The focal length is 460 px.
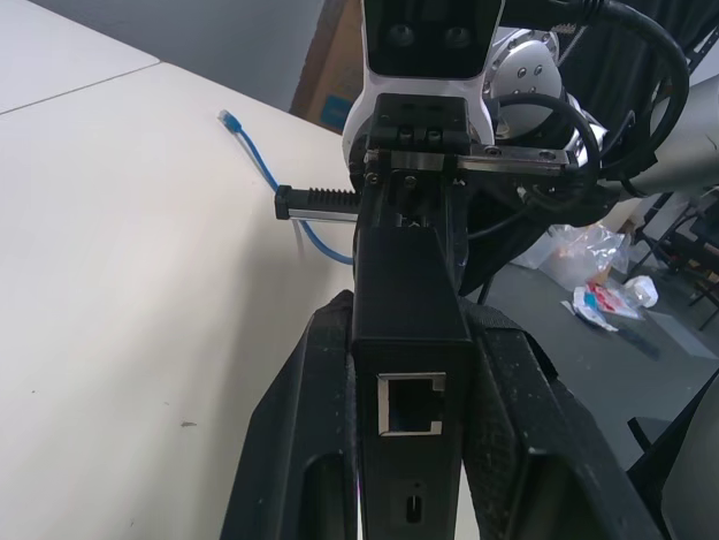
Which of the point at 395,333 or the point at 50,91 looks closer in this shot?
the point at 395,333

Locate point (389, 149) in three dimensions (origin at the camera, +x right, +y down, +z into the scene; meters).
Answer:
(0.011, -0.045, 0.169)

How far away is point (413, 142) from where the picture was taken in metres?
0.17

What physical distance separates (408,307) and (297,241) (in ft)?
0.93

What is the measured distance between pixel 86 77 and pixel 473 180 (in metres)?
0.43

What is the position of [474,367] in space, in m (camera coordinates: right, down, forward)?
(0.018, 0.016, 0.072)

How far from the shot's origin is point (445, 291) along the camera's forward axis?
0.274 ft

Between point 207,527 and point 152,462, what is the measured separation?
0.115 ft

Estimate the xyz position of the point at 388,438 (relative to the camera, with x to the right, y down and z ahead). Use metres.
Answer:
(0.005, 0.028, 0.076)

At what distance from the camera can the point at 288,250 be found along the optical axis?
339 millimetres

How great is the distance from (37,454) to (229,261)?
156mm

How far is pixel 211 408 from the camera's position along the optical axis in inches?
8.42

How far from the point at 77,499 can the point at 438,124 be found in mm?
190

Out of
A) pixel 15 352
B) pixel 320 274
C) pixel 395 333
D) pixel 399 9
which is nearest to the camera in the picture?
pixel 395 333

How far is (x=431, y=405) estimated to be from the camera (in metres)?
0.07

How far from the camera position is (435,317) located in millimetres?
76

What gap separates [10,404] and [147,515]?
0.235ft

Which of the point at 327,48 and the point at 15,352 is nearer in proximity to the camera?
the point at 15,352

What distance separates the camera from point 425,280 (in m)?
0.09

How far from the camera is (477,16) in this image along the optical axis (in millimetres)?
151

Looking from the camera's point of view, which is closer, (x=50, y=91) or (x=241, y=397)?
(x=241, y=397)

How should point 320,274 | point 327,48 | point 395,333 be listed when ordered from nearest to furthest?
1. point 395,333
2. point 320,274
3. point 327,48

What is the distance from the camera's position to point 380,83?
0.597ft
